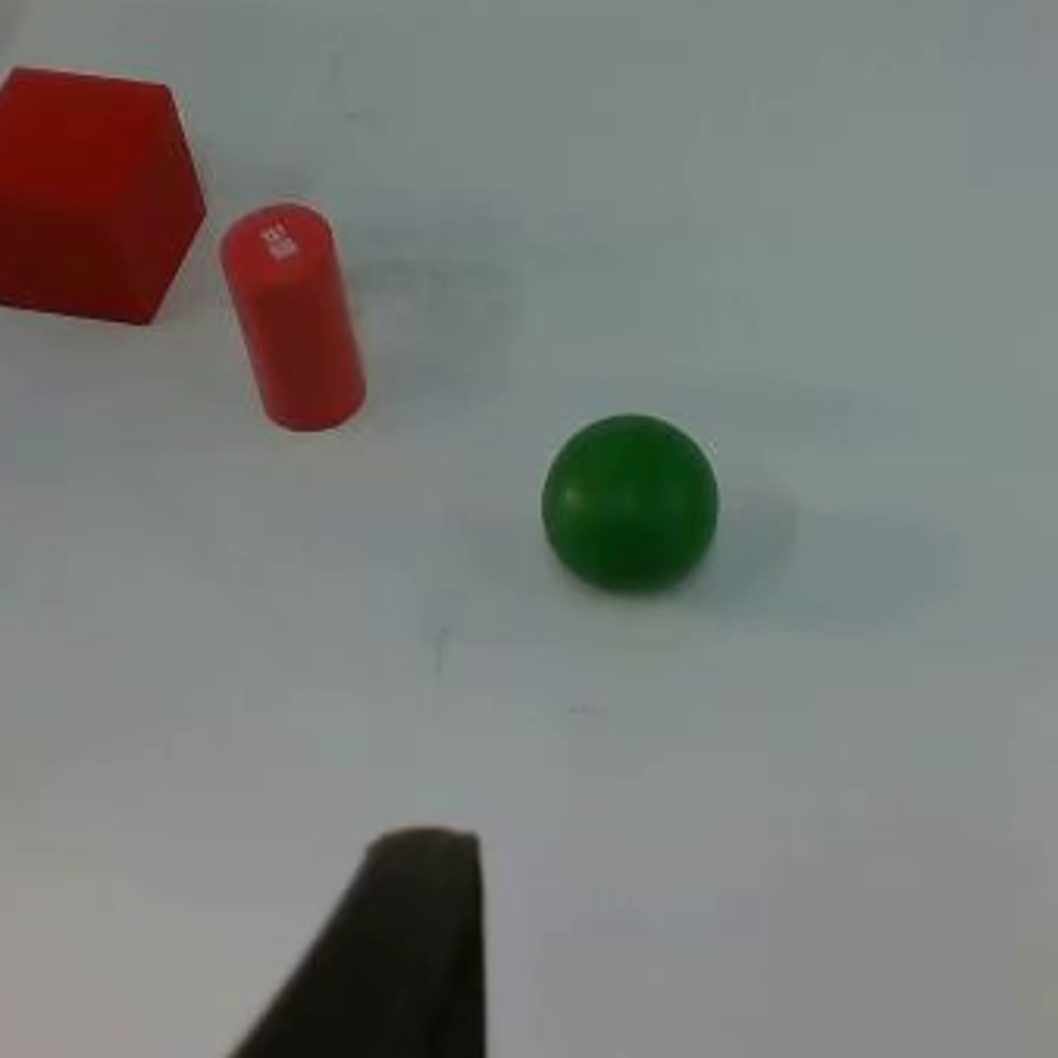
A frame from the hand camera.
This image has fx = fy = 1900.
1. camera to the cube distance pls
Report lengths in inches. Just the number.
20.0
2. Can I get the width of the cylinder (inches)? Just the number.
1.1
3. Is the breadth of the green ball smaller than 0.73 in? Reply YES or NO.
NO
4. Could you work out the distance between the cylinder seen at column 292, row 314 and the cube seen at column 73, row 198 (inches)? Just the number.
3.0
